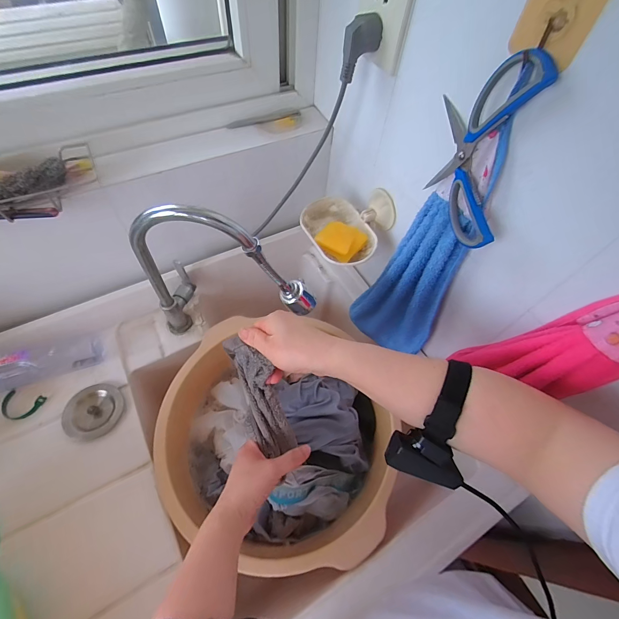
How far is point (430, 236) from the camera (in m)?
0.428
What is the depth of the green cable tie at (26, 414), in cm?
50.4
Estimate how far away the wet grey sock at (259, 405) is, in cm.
40.9
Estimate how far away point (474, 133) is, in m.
0.312
